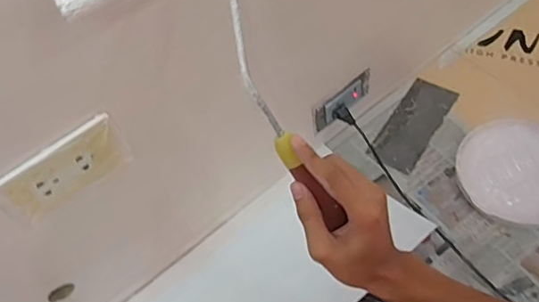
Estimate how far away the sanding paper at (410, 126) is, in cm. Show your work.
Edges: (438, 85), (387, 166)
Physical size ≈ 15.8 cm
Size in pixels = √((438 − 387)² + (166 − 85)²) = 96 px
Focal length ≈ 510 px
Distance = focal length × physical size / size in pixels = 510 × 15.8 / 96 = 83.9 cm
